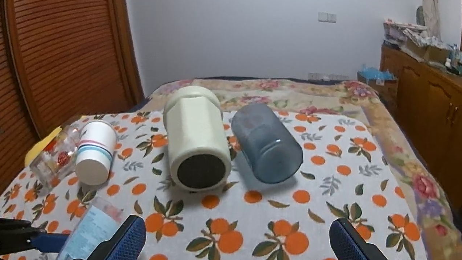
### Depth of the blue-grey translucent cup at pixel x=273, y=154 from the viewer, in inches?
It's 9.4 in away.

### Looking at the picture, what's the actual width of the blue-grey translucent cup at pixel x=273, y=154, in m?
It's about 0.060 m across.

